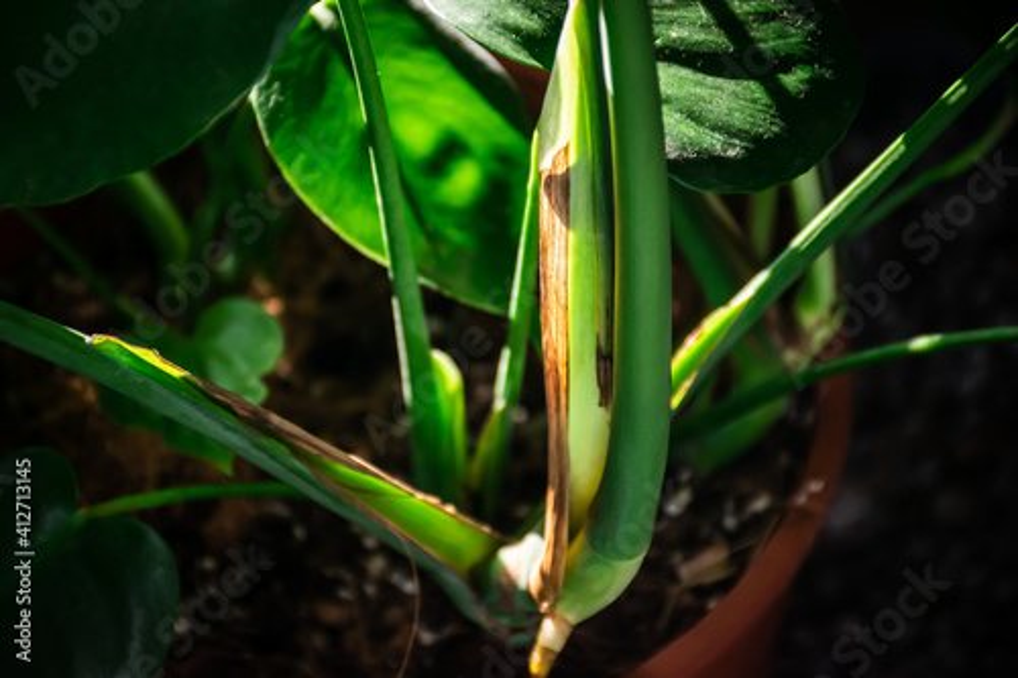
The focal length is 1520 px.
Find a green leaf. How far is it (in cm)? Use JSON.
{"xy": [214, 359], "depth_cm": 32.0}
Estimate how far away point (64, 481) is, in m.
0.290
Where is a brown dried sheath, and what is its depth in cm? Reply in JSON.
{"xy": [556, 373], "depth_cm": 26.5}
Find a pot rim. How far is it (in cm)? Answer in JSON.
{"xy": [770, 565], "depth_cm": 32.2}
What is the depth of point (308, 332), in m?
0.389
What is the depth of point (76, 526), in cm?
29.0
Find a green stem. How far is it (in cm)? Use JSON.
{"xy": [510, 355], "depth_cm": 30.8}
